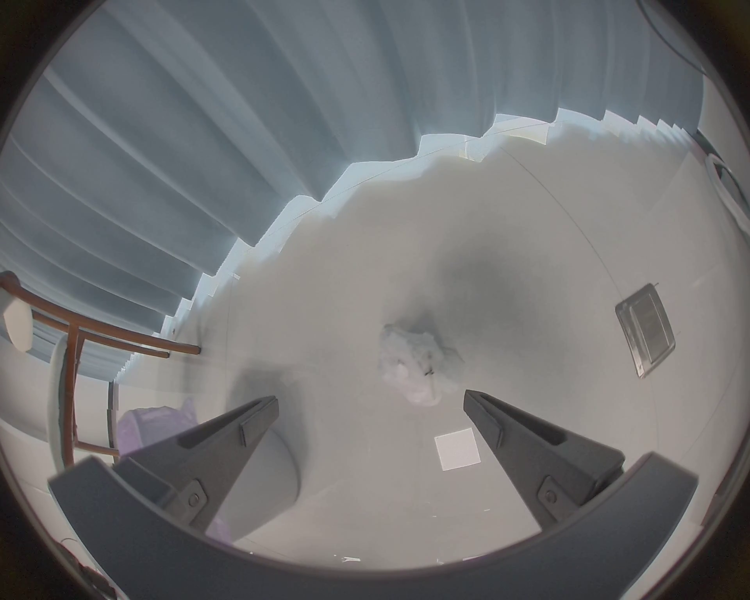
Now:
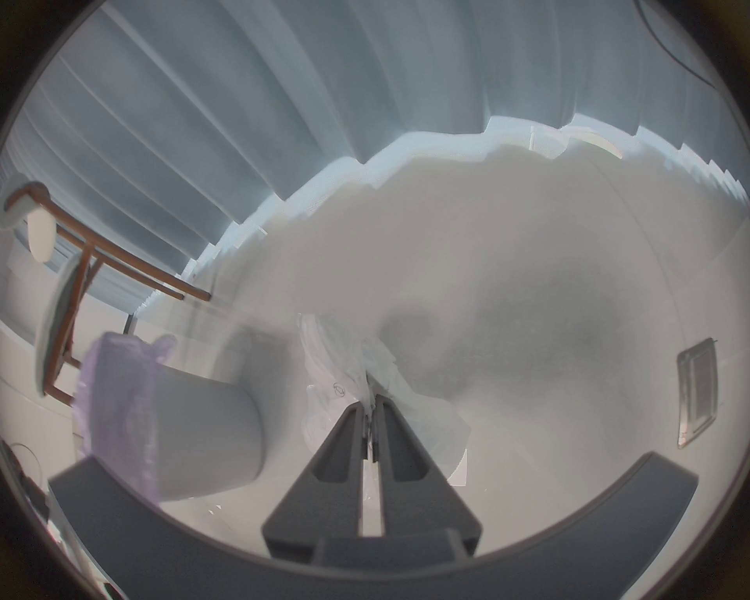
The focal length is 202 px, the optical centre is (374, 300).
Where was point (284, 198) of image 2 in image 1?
[253, 244]
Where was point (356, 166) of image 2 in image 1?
[313, 203]
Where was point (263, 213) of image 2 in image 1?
[233, 261]
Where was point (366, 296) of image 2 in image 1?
[350, 319]
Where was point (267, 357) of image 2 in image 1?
[277, 391]
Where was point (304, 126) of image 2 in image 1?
[257, 174]
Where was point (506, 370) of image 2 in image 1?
[472, 349]
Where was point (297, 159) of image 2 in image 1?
[257, 206]
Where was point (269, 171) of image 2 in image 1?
[233, 222]
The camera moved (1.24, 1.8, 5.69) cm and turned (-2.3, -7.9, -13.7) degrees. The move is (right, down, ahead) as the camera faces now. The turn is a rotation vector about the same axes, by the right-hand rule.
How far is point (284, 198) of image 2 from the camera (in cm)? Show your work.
Same point in image 1: (253, 244)
Lens distortion: too large to triangulate
Estimated depth ≈ 43.2 cm
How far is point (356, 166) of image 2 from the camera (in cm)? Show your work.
Same point in image 1: (313, 203)
Lens distortion: too large to triangulate
Estimated depth ≈ 41.1 cm
